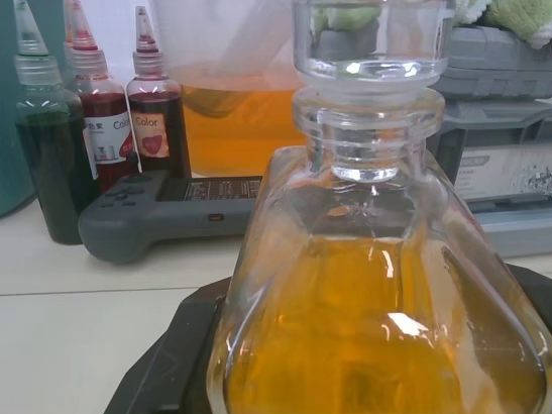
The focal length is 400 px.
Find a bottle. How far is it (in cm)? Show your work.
Position in the image: (153, 93)
Edge pixels: (129, 96), (181, 89)
Span in the image = sqrt((181 - 129)^2 + (96 - 89)^2) = 52 px
Real span: about 3.8 cm
Depth = focal length * real span / span in the image = 400 * 3.8 / 52 = 29.2 cm
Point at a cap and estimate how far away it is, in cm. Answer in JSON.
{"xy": [36, 68], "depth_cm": 23.2}
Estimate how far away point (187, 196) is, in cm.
28.2
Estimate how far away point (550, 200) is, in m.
0.294
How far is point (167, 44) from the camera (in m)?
0.333
